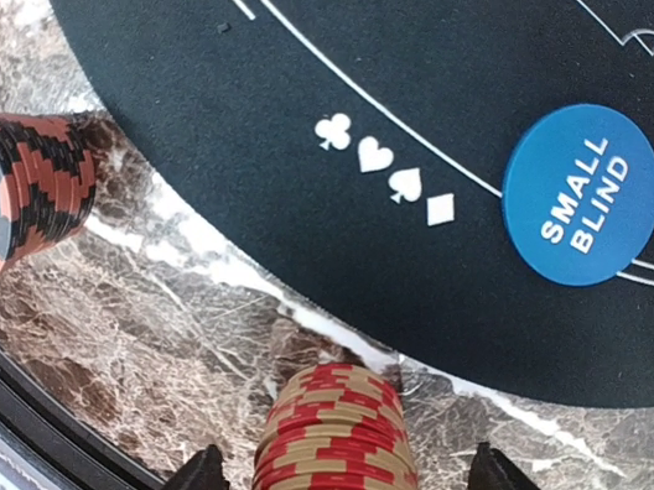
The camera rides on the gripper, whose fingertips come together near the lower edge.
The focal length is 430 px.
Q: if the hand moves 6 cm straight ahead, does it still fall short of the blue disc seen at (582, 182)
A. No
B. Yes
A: A
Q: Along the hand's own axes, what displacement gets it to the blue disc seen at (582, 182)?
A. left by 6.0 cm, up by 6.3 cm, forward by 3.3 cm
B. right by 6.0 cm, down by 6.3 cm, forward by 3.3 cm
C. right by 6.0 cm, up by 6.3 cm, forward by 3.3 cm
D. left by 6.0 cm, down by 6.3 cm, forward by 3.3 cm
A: C
